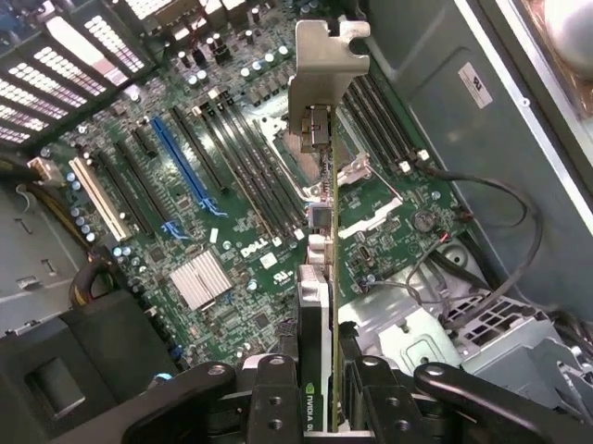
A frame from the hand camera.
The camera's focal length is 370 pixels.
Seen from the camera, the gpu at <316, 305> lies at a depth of 135 millimeters.
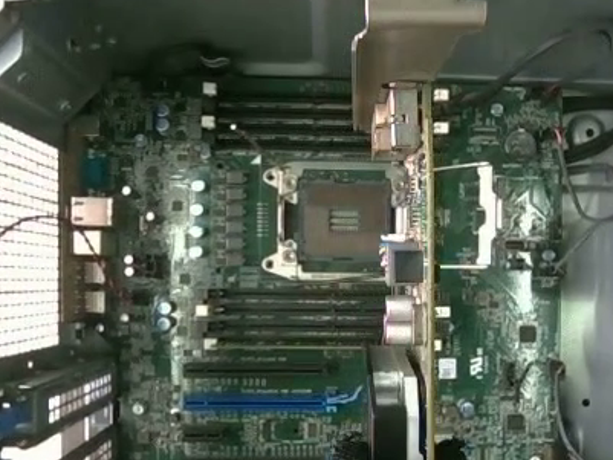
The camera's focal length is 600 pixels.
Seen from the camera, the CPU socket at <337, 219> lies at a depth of 389 millimeters.
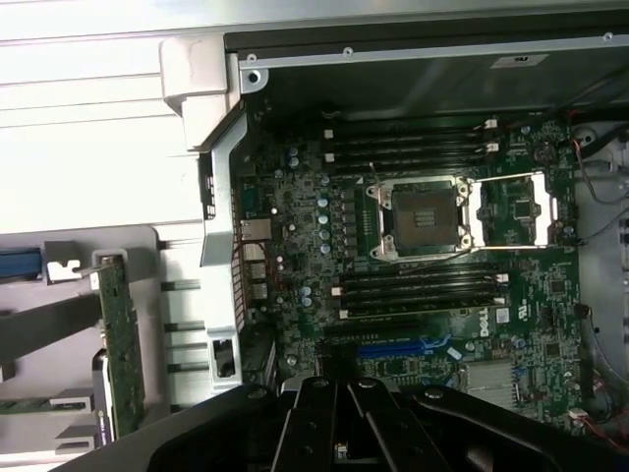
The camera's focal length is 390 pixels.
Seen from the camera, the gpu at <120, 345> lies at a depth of 307 millimeters.
